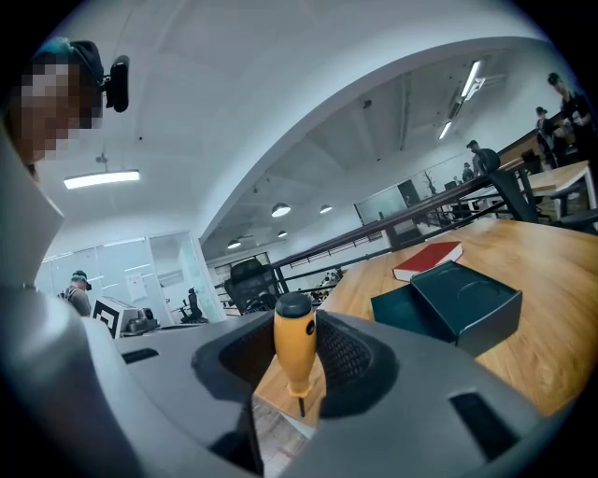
Q1. Less than 0.05 meters from the camera: is that where the screwdriver at (293, 341) is?
A1. No

Q2. How much deeper does point (298, 147) sit in the image than point (173, 182) (metres)?
A2. 1.09 meters

Q3. How far off is point (245, 174) from whoever took this picture (metres)?
A3. 1.64 meters

Q4. Need depth of point (358, 246) from the camera. (in metres)
A4. 5.92 meters

Q5. What is the depth value of point (193, 263) (metres)?
A5. 2.83 meters

Q6. Is point (216, 142) out past 3 meters from the camera?
A6. No

Q7. In this picture, how far from the camera is point (369, 173) (metres)?
A7. 4.85 meters

